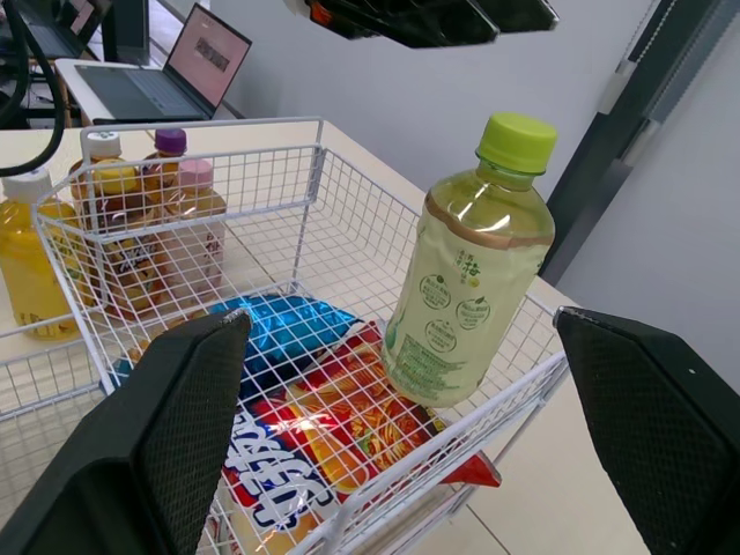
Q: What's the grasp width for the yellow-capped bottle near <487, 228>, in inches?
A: About 2.2 inches across.
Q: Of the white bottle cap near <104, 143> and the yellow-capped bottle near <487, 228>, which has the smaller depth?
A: The yellow-capped bottle is closest.
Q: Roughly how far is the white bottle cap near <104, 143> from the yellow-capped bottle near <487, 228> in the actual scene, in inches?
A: Roughly 13.7 inches.
